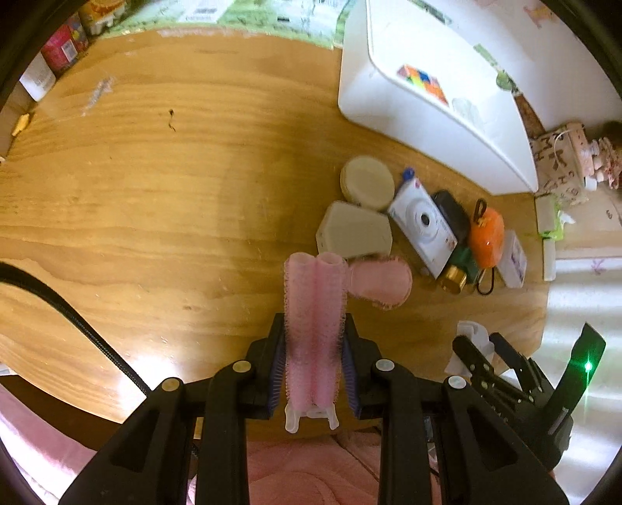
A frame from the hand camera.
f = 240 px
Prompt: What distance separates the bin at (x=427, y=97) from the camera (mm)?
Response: 141 millimetres.

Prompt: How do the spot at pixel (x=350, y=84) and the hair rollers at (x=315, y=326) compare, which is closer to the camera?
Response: Looks like the hair rollers at (x=315, y=326).

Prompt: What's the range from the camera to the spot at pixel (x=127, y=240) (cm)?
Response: Close to 14.6 centimetres.

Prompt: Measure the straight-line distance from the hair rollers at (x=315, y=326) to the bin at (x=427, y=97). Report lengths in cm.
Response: It's about 18.8 centimetres.

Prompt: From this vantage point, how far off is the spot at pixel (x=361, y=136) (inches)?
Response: The camera is 8.6 inches from the spot at pixel (x=361, y=136).

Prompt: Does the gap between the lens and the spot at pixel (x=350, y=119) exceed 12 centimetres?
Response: yes

